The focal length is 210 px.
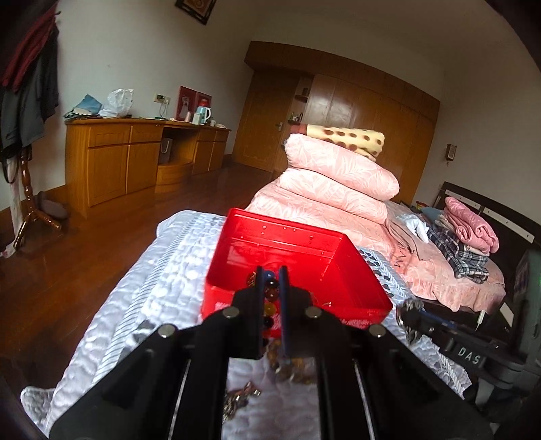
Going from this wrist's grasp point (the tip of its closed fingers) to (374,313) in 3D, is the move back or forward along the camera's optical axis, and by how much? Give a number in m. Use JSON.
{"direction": "forward", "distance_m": 0.091}

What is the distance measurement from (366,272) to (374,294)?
4.8 cm

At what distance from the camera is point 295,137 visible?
1.02 meters

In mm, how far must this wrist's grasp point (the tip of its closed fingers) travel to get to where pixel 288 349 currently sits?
64

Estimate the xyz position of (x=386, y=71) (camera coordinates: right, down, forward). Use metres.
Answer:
(2.012, -2.640, 2.491)

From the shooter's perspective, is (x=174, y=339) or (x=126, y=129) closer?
(x=174, y=339)

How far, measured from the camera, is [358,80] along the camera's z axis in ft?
8.89

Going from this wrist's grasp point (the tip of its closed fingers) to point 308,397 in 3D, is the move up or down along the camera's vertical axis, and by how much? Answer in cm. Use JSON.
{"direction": "down", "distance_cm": 15.0}

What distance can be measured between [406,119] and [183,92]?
3528 millimetres

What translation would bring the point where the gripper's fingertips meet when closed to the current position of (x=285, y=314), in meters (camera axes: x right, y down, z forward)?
(0.006, 0.005, -0.047)

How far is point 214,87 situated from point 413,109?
3.38 meters

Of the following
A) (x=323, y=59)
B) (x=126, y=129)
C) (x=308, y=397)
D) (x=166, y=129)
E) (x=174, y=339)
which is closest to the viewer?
(x=174, y=339)

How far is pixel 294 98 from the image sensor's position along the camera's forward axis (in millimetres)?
3365

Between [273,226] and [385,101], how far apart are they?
3663mm

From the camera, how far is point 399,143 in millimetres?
2908

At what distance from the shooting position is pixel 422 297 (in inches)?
32.46

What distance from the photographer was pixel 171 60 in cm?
160.0

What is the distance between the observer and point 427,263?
0.81 meters

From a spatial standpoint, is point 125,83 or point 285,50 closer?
point 125,83

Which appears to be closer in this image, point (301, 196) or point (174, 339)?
point (174, 339)

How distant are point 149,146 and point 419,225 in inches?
82.17

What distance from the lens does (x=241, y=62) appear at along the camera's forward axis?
2961 mm

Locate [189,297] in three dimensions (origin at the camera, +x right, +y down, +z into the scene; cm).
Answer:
(-11.0, 10.1, 25.0)

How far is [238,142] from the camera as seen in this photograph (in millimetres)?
4062

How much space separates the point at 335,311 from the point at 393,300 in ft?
0.77

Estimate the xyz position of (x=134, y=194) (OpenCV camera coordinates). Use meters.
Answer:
(-1.155, -0.237, 1.470)

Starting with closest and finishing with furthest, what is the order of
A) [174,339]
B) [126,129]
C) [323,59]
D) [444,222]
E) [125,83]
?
[174,339], [444,222], [126,129], [125,83], [323,59]
